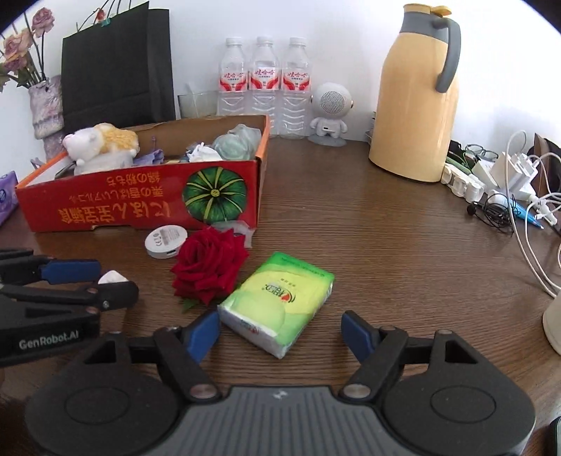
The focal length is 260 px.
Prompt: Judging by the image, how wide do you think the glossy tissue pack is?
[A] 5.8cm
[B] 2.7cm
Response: [A] 5.8cm

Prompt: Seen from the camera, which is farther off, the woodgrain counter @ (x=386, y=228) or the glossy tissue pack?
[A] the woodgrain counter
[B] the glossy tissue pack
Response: [A] the woodgrain counter

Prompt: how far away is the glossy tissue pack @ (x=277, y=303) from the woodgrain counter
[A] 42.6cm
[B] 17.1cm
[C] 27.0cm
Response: [B] 17.1cm

